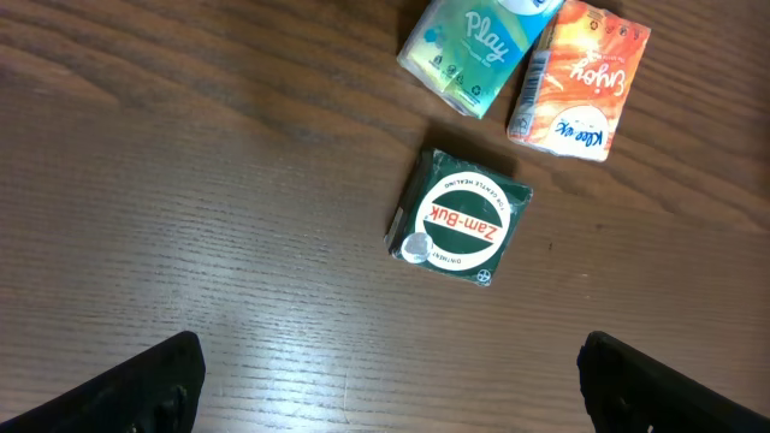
> From the camera's view, does putting your hand on the left side of the orange pack seen at [586, 55] and pushing move the orange pack seen at [586, 55] toward the green pack seen at [463, 203]?
Options: no | yes
no
> If this photo is mirrored horizontally, which side of the green pack seen at [463, 203] will the orange pack seen at [586, 55] be on, left or right?
Options: left | right
left
> Which of the green pack seen at [463, 203] or the teal Play tissue pack seen at [474, 35] sits with a smaller gap to the image's upper border?
Options: the teal Play tissue pack | the green pack
the teal Play tissue pack
